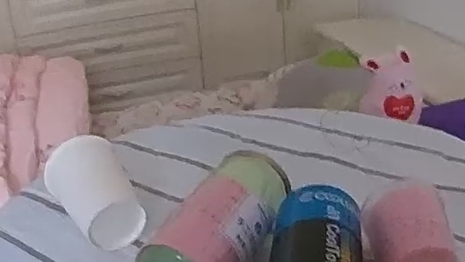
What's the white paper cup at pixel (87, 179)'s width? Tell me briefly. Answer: Probably around 5.8cm.
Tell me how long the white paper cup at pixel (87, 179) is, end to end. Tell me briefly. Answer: About 10.3cm.
